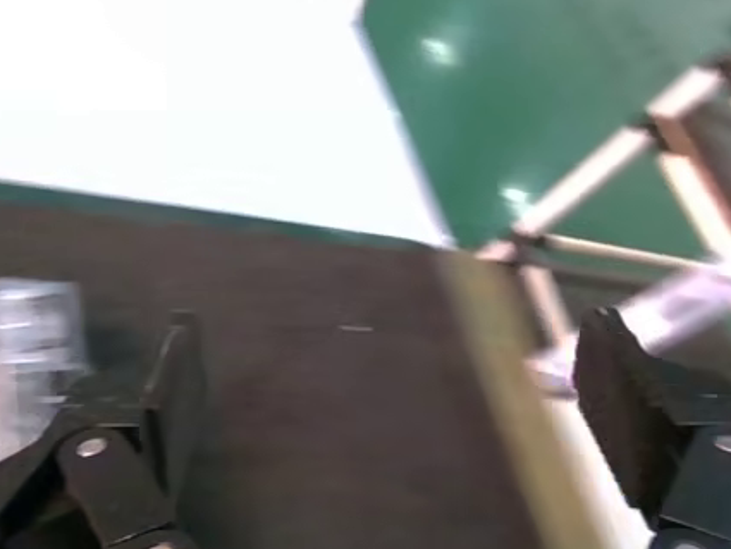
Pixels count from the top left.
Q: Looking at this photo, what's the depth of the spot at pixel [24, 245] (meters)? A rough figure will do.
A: 0.28 meters
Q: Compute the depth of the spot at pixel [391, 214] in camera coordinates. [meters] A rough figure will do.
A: 0.62 meters
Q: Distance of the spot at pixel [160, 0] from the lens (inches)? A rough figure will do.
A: 24 inches
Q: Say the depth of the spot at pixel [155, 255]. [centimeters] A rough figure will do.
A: 31 centimeters
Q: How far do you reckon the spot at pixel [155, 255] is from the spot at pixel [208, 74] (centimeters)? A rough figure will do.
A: 32 centimeters
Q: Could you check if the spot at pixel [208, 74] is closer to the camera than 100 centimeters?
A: Yes
